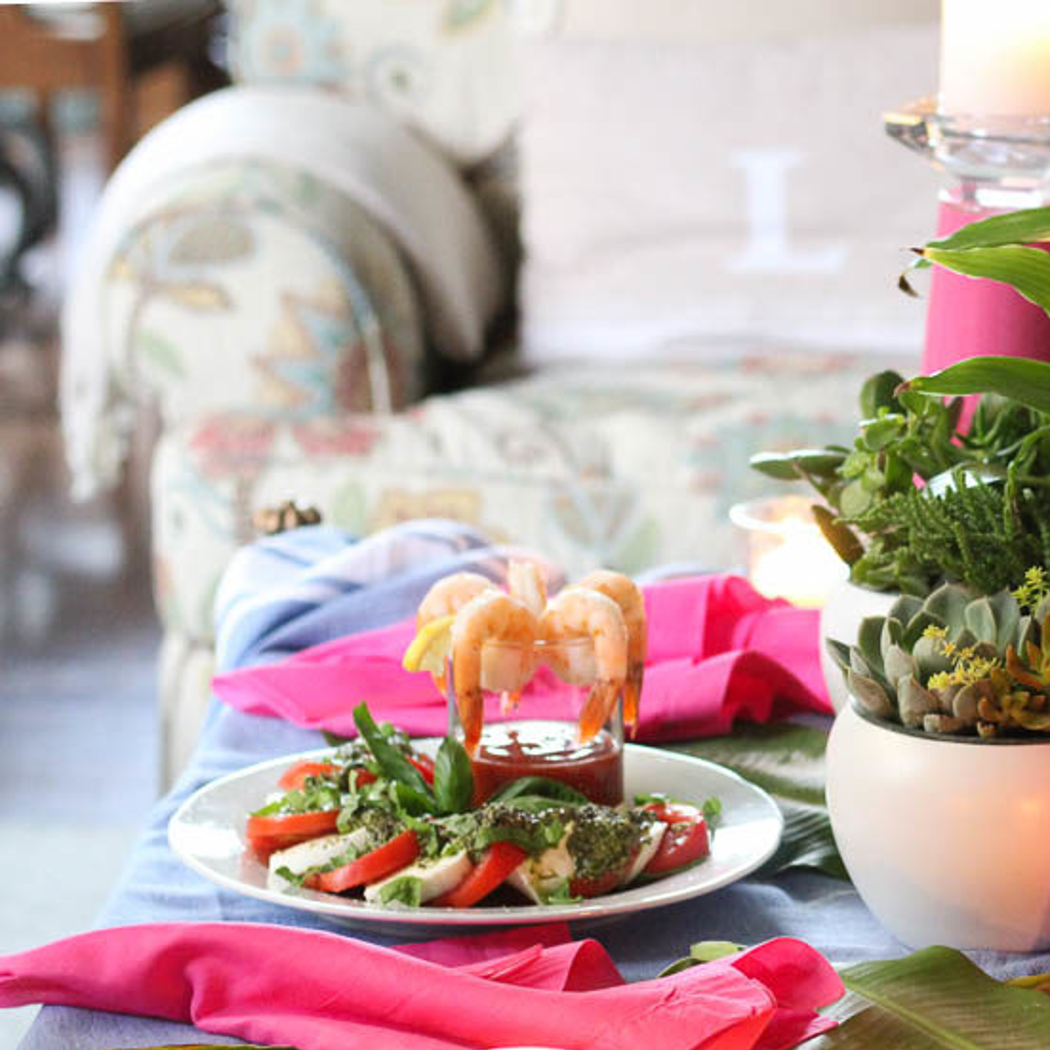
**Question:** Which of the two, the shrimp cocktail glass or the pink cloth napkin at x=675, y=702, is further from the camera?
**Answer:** the pink cloth napkin

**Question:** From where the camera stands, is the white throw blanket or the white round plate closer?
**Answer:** the white round plate

